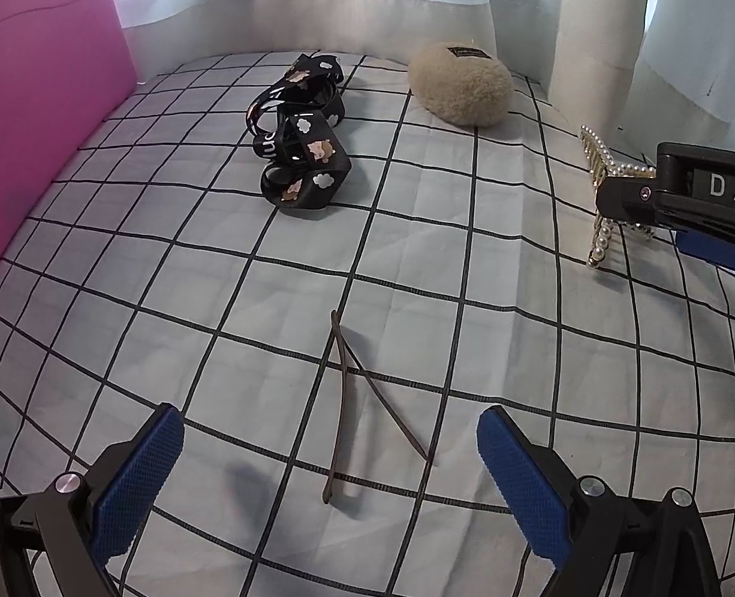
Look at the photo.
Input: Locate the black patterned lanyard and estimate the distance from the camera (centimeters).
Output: (301, 143), 18 cm
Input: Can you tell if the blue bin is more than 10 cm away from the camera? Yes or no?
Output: can't see any blue bin
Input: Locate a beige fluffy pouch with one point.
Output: (460, 83)
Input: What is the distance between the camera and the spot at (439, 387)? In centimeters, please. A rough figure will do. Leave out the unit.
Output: 13
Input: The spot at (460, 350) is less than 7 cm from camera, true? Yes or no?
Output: no
